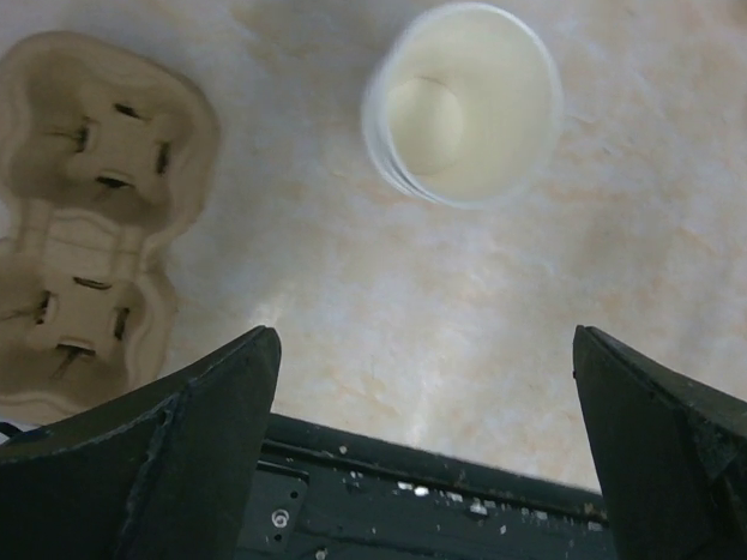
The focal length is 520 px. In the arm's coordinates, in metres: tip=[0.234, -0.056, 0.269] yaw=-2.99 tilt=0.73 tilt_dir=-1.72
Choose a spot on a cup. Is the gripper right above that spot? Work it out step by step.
Cup: pixel (449, 122)
Where the gripper would land: (337, 240)
Error right in the picture ≈ 0.070 m
Error up in the picture ≈ 0.082 m
Picture right, in the arm's axes = (cos(yaw), sin(yaw)) = (cos(-2.99), sin(-2.99)) = (-0.989, -0.151)
Picture up, in the arm's axes = (-sin(yaw), cos(yaw)) = (0.151, -0.989)
Move = error right × picture right + error up × picture up = 0.070 × (-0.989, -0.151) + 0.082 × (0.151, -0.989) = (-0.057, -0.092) m
Goal = tip + move = (0.234, -0.056) + (-0.057, -0.092) = (0.177, -0.148) m
Length of the move = √((-0.057)² + (-0.092)²) = 0.108 m
Lined up (within 0.02 m)? 0.108 ≥ 0.02, so no
